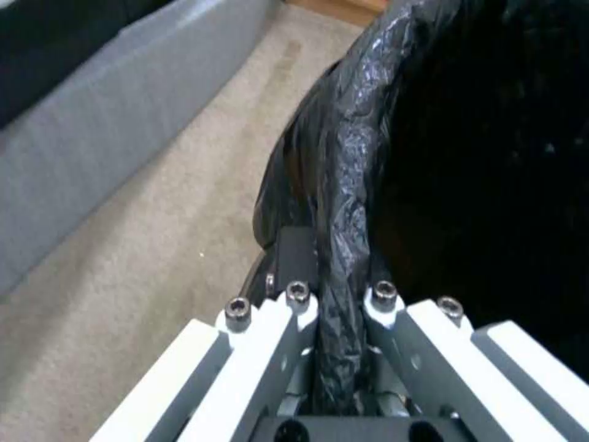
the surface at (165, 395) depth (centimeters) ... 6.4
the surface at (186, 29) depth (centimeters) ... 55.6
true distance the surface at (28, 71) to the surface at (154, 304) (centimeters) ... 27.3
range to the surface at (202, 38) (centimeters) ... 60.2
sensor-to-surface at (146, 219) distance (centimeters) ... 53.7
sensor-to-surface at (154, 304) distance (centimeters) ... 46.6
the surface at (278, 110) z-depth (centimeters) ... 75.8
